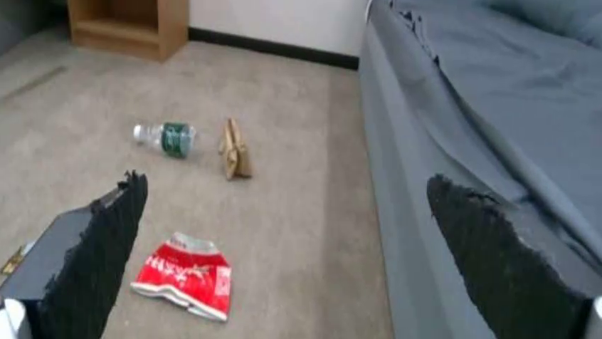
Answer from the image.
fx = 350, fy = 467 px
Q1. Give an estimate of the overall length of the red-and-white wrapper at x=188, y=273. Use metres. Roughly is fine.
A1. 0.15 metres

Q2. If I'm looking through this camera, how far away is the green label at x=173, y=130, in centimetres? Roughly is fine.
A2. 87 centimetres

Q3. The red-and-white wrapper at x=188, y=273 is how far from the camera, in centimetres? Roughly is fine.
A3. 60 centimetres

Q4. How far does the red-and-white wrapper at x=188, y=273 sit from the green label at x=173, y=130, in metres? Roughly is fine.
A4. 0.37 metres

